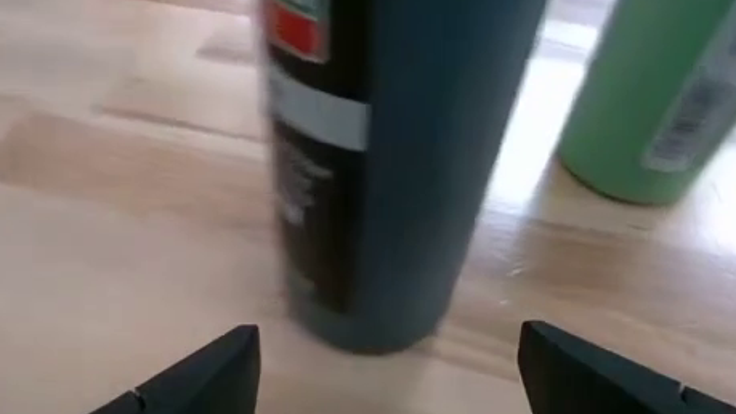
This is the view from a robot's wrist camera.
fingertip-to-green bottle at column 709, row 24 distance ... 11 centimetres.
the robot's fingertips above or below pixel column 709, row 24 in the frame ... Below.
